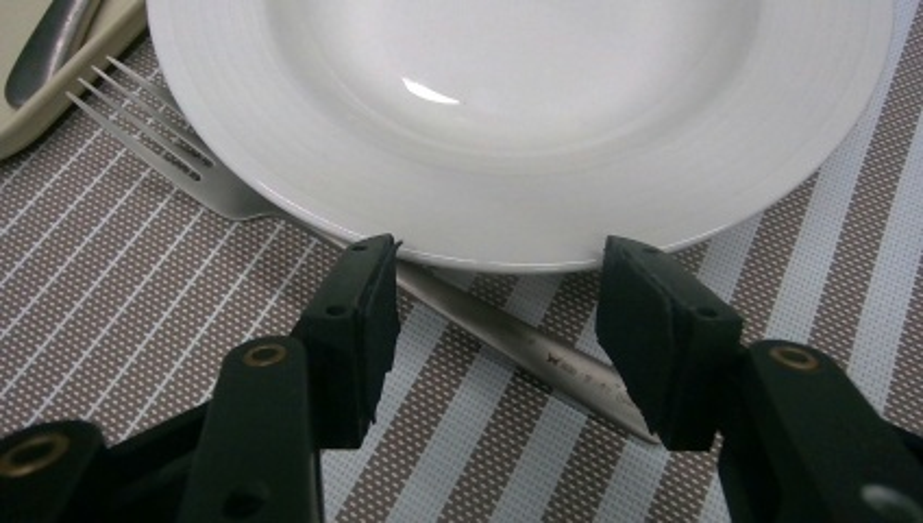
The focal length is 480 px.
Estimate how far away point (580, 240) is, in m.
0.112
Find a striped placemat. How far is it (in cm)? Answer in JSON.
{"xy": [142, 282], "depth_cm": 14.3}
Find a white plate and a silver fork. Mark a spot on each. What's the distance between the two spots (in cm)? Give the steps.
White plate: at (508, 129), depth ≈ 15.0 cm
Silver fork: at (569, 369), depth ≈ 12.9 cm
Difference across the image ≈ 7.3 cm
Depth difference = 15.0 - 12.9 = 2.1 cm
Straight-line distance = √(difference across the image² + depth difference²) = √(7.3² + 2.1²) = 7.6 cm
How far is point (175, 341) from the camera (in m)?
0.137
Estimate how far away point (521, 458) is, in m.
0.126
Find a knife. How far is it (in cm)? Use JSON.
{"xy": [53, 44], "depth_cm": 16.3}
